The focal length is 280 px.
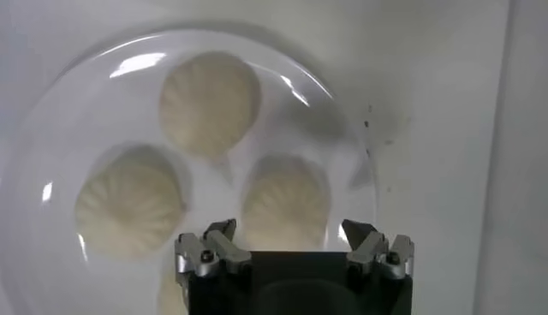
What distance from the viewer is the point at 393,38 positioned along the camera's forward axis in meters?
0.277

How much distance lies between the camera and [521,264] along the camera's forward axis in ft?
0.916

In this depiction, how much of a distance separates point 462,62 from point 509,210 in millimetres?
162

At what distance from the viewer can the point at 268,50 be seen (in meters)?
0.250

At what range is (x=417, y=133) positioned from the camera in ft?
0.930

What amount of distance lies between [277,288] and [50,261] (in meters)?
0.219

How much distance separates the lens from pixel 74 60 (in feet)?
0.778

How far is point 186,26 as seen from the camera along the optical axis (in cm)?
25.0

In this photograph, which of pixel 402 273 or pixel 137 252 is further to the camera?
pixel 137 252

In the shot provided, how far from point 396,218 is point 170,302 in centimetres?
22.8

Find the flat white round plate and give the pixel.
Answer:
[52,153]

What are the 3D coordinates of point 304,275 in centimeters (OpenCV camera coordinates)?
(1.4, 6.0, 14.3)

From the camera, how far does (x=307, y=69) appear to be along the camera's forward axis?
26.5 cm

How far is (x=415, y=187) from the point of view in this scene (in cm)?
28.4

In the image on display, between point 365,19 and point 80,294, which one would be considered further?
point 365,19

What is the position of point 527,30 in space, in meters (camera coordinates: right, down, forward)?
(0.261, -0.134, 0.291)

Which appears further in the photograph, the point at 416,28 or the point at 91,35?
the point at 416,28

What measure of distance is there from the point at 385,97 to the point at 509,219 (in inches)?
7.28
